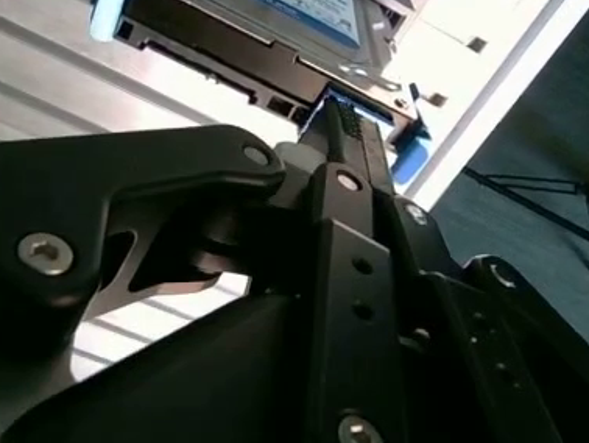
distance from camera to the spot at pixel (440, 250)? 11.6 cm, roughly.
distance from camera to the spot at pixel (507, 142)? 129.6 cm, roughly.
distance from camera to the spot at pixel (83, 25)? 34.4 cm, roughly.
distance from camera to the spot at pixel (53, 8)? 33.9 cm, roughly.
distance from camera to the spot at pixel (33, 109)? 37.6 cm, roughly.
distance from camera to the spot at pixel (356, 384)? 7.2 cm, roughly.
